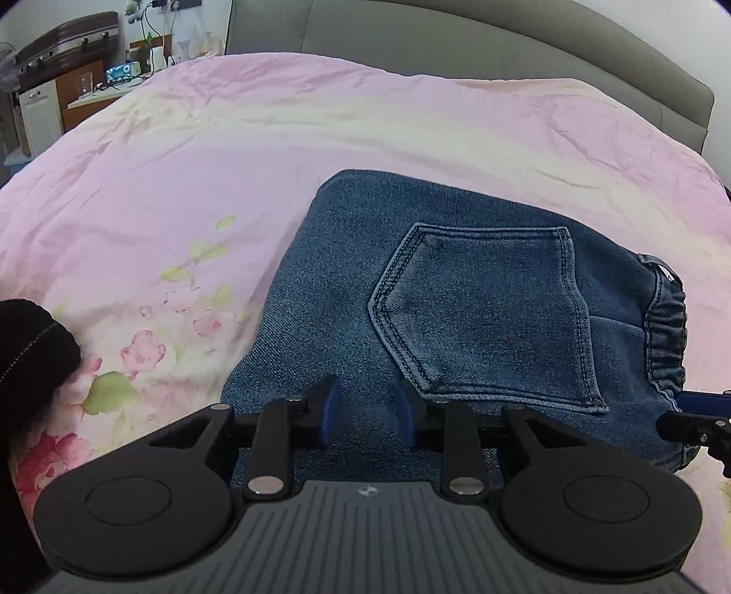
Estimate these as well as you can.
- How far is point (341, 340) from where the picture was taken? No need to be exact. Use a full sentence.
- Point (341, 340) appears at a camera distance of 0.17 m.
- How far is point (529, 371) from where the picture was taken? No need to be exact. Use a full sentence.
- Point (529, 371) appears at a camera distance of 0.16 m.
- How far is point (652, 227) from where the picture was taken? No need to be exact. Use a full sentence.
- Point (652, 227) appears at a camera distance of 0.43 m.
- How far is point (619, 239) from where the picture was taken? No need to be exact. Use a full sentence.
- Point (619, 239) appears at a camera distance of 0.37 m.
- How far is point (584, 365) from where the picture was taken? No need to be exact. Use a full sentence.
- Point (584, 365) appears at a camera distance of 0.16 m.
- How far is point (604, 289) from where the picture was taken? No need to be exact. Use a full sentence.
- Point (604, 289) appears at a camera distance of 0.20 m.
